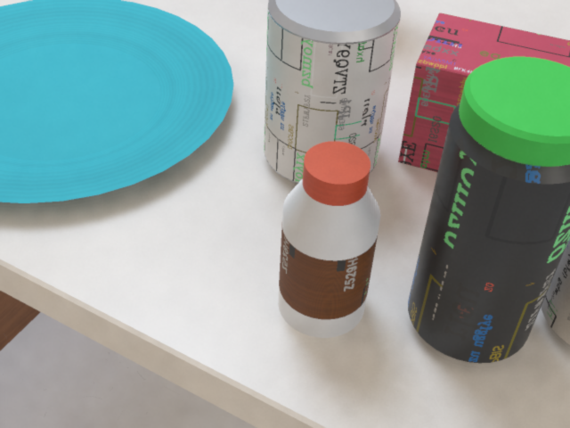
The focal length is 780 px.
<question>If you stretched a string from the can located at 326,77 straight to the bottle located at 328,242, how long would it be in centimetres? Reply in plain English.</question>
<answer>Somewhere around 11.1 centimetres.</answer>
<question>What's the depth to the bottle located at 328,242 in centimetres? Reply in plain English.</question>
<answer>Its depth is about 35.4 centimetres.</answer>
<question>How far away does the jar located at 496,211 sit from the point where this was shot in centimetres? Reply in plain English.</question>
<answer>It's 32.0 centimetres away.</answer>
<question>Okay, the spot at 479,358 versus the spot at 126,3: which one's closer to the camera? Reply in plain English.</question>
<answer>The closer one is the spot at 479,358.</answer>
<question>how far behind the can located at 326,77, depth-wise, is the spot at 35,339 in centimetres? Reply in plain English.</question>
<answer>Roughly 92.6 centimetres.</answer>
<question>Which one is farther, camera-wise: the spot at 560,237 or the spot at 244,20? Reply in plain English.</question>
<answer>Farther: the spot at 244,20</answer>
